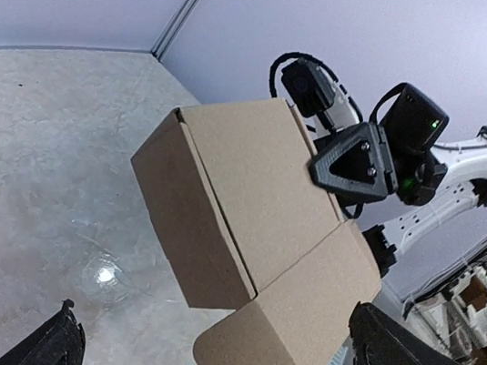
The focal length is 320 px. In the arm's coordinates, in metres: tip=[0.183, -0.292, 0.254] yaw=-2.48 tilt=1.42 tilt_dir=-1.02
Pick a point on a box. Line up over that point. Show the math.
Box: pixel (258, 241)
Where the gripper would land: below the picture
Offset right in the picture ≈ 0.036 m
Offset up in the picture ≈ 0.061 m
Picture right, in the arm's axes = (cos(yaw), sin(yaw)) = (cos(-2.48), sin(-2.48)) = (-0.789, -0.614)
Picture up, in the arm's axes = (-sin(yaw), cos(yaw)) = (0.614, -0.789)
Move = offset right * picture right + offset up * picture up = 0.036 * (-0.789, -0.614) + 0.061 * (0.614, -0.789) = (0.009, -0.070) m
New position = tip + move = (0.183, -0.292) + (0.009, -0.070) = (0.192, -0.362) m
Length of the move = sqrt(0.009^2 + (-0.070)^2) = 0.071 m
Lined up before the move (within 0.02 m)? 0.071 >= 0.02, so no
